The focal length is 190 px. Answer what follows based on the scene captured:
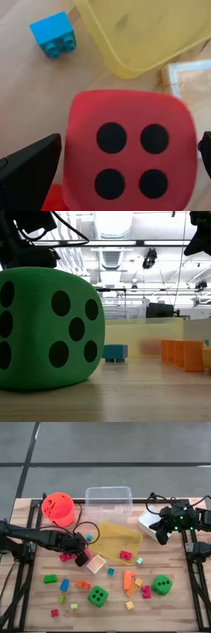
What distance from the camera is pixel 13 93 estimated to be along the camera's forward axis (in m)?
0.179

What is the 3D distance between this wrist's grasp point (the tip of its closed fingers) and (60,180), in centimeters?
9.7

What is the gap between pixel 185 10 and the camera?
19.6cm

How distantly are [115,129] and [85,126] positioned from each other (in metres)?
0.015

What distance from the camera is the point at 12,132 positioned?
0.174 meters

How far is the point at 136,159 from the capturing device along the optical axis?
0.093 m

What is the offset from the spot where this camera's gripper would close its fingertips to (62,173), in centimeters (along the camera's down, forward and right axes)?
(4.1, 6.4, -5.3)

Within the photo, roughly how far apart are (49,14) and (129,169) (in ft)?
0.550

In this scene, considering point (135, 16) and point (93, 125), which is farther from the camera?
point (135, 16)

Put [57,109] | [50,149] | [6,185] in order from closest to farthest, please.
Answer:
[6,185] < [50,149] < [57,109]

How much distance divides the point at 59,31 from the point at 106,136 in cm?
10.5

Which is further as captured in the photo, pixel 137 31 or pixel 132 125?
pixel 137 31

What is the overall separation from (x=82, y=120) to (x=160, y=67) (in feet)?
0.410

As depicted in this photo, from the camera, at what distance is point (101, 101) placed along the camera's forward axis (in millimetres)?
98

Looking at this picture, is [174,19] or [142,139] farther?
[174,19]

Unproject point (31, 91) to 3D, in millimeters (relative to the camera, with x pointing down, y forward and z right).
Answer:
(-13, 181, -69)

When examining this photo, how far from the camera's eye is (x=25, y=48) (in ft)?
0.604

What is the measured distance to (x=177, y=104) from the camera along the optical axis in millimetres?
99

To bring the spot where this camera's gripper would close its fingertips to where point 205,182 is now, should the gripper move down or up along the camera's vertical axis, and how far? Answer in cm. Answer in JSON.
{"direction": "down", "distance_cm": 5.6}

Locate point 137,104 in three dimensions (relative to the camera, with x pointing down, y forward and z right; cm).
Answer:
(-0.1, 9.8, 1.7)

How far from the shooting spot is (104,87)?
0.610ft

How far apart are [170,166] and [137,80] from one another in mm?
110

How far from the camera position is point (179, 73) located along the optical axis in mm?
174

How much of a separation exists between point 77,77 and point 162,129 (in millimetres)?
112

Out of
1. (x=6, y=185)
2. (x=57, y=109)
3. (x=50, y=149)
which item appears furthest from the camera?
(x=57, y=109)

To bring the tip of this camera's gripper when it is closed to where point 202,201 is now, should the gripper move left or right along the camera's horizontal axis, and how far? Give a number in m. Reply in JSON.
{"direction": "right", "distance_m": 0.082}

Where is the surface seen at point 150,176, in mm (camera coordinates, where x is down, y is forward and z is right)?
(35, 92, 22)
